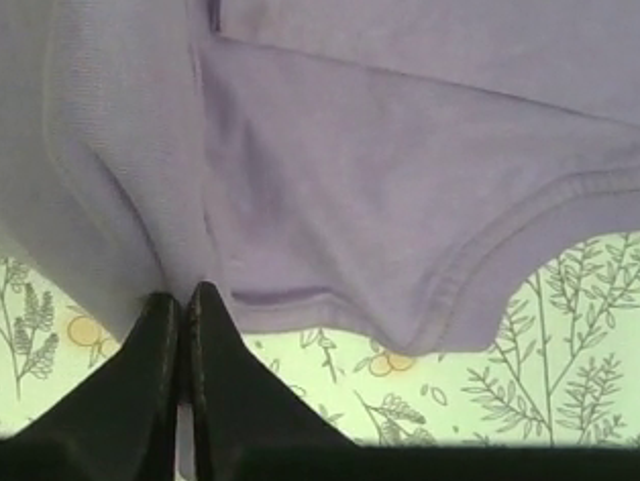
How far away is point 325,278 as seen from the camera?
9.96 inches

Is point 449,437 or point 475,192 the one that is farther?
point 449,437

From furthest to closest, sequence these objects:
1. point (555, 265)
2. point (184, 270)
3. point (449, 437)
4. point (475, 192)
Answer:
point (449, 437), point (555, 265), point (475, 192), point (184, 270)

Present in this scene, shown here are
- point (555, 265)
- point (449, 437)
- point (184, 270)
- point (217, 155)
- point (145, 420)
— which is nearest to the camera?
point (145, 420)

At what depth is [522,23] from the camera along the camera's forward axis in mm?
233

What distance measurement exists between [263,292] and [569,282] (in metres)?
0.101

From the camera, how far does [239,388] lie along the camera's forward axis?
0.093m

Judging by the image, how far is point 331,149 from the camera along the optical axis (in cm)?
23.8

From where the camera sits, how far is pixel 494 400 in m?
0.295

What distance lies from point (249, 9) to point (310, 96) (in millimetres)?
31

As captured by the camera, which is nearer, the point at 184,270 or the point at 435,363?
the point at 184,270

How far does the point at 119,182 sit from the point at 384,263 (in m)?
0.130

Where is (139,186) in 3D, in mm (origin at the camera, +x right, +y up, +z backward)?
(-32, 10, -139)

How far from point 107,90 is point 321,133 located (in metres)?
0.109

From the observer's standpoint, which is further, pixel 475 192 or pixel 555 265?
pixel 555 265

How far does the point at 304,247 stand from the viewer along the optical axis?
9.70 inches

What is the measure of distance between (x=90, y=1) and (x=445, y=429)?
0.210m

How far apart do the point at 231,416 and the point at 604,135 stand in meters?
0.197

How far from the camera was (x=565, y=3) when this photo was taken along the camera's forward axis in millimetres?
232

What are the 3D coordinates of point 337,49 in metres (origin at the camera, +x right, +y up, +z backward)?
(0.005, 0.054, -0.228)

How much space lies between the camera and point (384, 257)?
0.254 m

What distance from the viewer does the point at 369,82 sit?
23.4 cm

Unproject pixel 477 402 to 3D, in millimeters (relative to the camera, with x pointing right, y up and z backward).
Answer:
(54, -56, -294)
